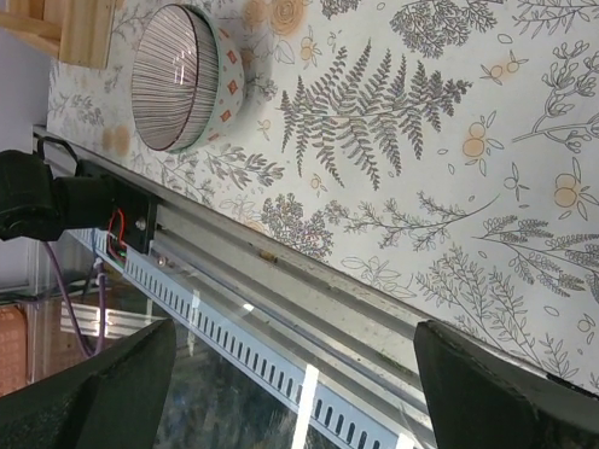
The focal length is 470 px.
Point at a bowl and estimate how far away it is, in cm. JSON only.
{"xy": [176, 74], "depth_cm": 42.2}
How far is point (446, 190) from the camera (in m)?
0.29
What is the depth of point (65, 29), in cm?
54.1
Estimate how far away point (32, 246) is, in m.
0.84
